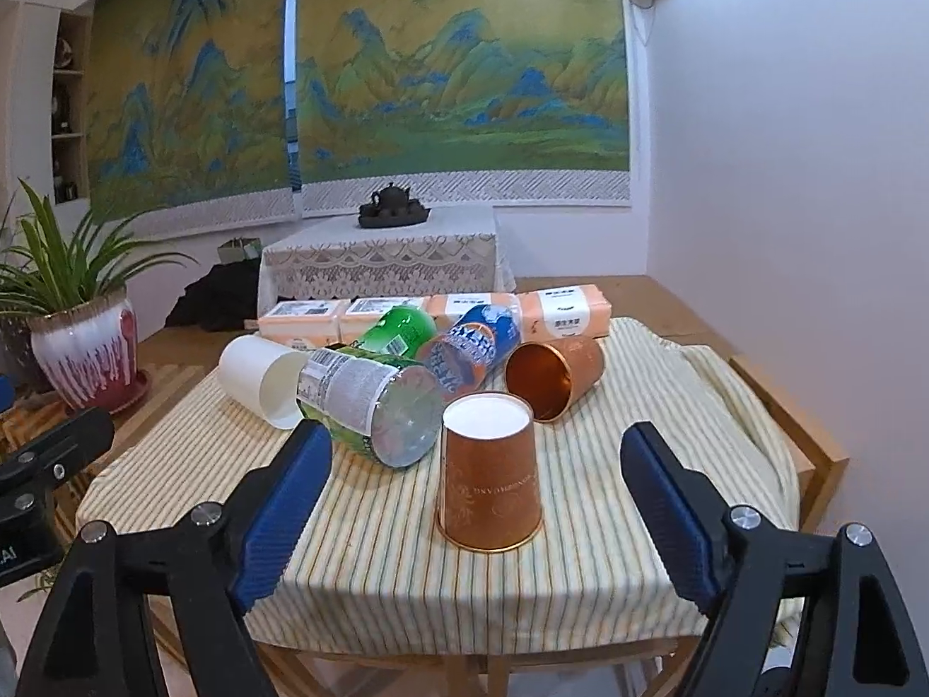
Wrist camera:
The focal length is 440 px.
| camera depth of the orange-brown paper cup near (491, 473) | 23.0 centimeters |
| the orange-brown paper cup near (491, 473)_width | 5.7 centimeters |
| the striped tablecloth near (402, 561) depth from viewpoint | 23.5 centimeters |
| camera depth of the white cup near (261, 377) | 34.1 centimeters |
